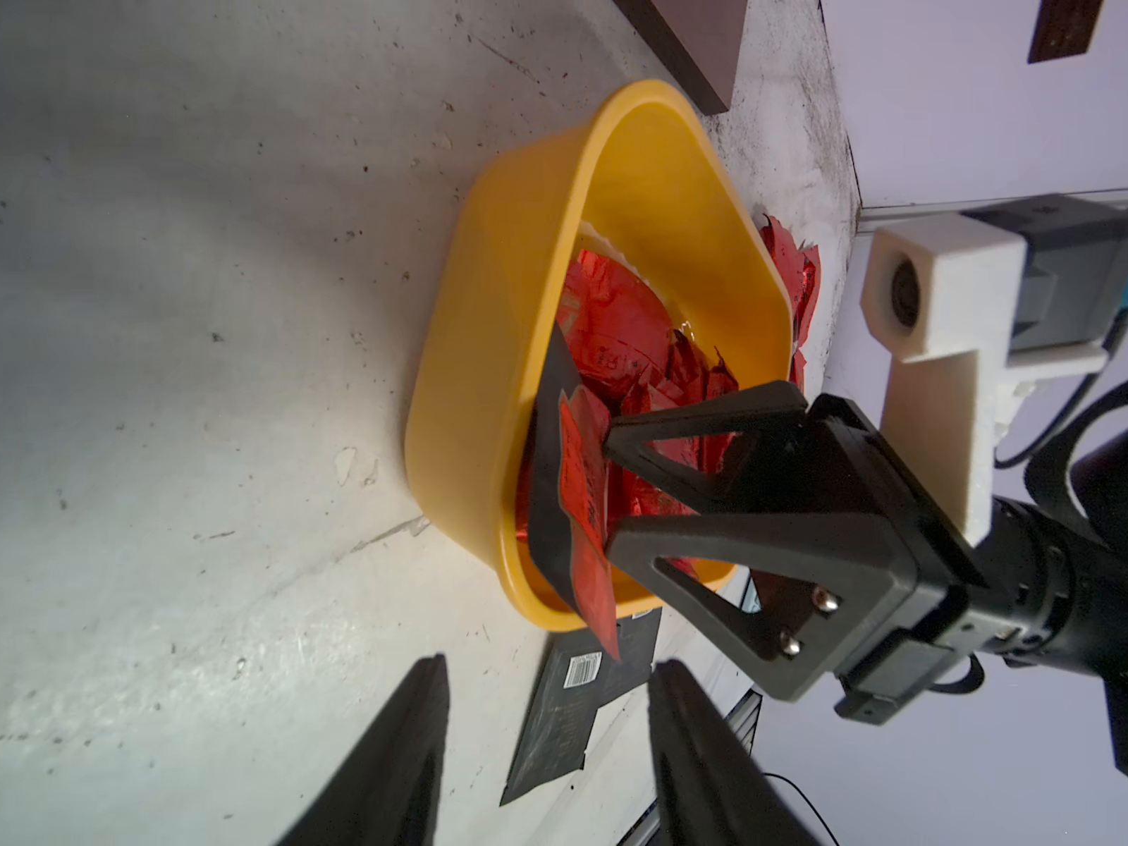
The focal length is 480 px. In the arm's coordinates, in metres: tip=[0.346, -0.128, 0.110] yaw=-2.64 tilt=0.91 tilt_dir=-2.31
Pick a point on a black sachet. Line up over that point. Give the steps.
Black sachet: pixel (546, 487)
Going straight down, the gripper lands at: (329, 543)
Error right in the picture ≈ 0.025 m
Error up in the picture ≈ 0.026 m
Picture right, in the arm's axes = (cos(yaw), sin(yaw)) = (cos(-2.64), sin(-2.64)) = (-0.877, -0.481)
Picture up, in the arm's axes = (-sin(yaw), cos(yaw)) = (0.481, -0.877)
Move = error right × picture right + error up × picture up = 0.025 × (-0.877, -0.481) + 0.026 × (0.481, -0.877) = (-0.009, -0.035) m
Target = tip + move = (0.346, -0.128) + (-0.009, -0.035) = (0.337, -0.163) m
Length of the move = √((-0.009)² + (-0.035)²) = 0.036 m
Lined up already (within 0.02 m)? 0.036 ≥ 0.02, so no
